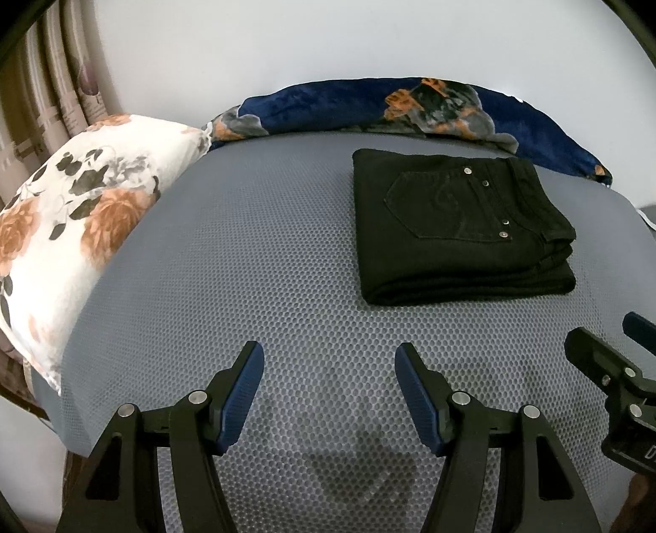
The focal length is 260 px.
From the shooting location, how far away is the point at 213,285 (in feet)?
0.843

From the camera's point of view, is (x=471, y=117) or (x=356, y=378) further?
(x=471, y=117)

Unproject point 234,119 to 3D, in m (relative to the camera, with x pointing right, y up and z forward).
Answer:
(-0.208, 0.332, 0.487)

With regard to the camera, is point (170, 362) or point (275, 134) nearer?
point (170, 362)

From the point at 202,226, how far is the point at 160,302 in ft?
0.412

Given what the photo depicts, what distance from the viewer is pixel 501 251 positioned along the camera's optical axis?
21.3cm

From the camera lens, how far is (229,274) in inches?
10.40

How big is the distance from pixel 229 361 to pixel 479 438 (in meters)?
0.200

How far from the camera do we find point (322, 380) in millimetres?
188

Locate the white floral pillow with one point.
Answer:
(74, 229)

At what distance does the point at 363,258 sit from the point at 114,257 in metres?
0.385

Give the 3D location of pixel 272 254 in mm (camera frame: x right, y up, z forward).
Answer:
(-60, 14, 276)

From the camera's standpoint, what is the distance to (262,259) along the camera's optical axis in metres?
0.273

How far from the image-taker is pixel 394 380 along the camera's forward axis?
0.182 m

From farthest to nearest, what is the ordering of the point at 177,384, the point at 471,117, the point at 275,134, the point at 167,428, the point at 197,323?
the point at 275,134 > the point at 471,117 > the point at 197,323 > the point at 177,384 > the point at 167,428

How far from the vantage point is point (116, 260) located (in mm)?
310

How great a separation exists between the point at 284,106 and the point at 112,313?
0.474m

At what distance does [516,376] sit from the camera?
0.166 meters
